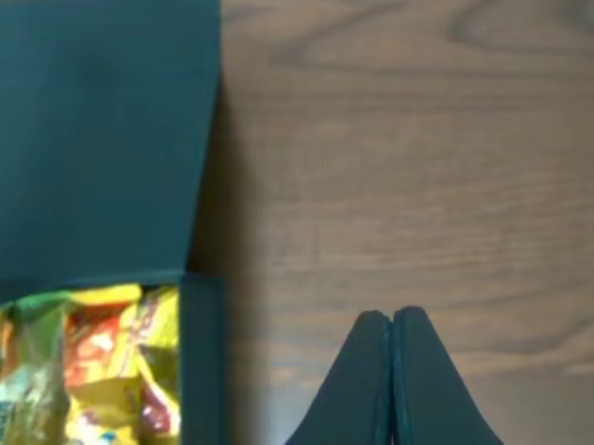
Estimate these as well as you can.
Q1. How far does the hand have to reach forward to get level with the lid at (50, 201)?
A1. 0.261 m forward.

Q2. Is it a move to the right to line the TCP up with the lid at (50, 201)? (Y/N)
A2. N

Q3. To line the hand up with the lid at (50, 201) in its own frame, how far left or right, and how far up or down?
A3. 0.219 m left / 0.129 m down.

